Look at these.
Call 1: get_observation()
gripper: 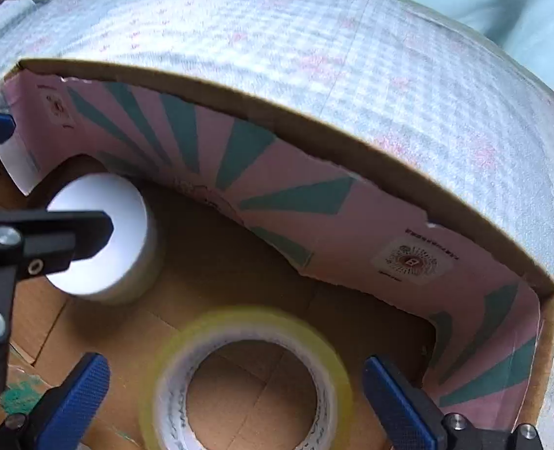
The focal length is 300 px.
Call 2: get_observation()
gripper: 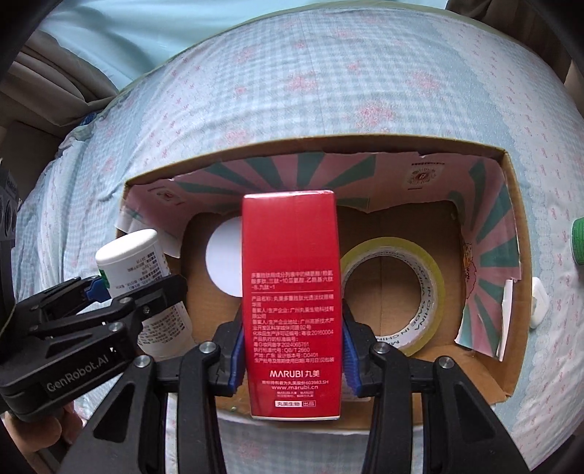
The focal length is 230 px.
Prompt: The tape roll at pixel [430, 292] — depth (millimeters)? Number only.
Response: 142

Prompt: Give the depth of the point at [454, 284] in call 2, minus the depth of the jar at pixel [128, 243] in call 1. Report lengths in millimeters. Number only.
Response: 34

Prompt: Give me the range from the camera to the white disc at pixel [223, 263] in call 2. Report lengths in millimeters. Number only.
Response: 183

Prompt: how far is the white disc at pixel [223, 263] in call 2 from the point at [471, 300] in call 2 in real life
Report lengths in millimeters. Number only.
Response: 216

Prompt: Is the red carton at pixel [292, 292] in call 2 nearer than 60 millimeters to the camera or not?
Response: No.

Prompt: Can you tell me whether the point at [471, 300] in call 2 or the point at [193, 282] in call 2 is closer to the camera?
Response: point at [471, 300] in call 2

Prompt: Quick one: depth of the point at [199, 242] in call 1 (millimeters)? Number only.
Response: 170

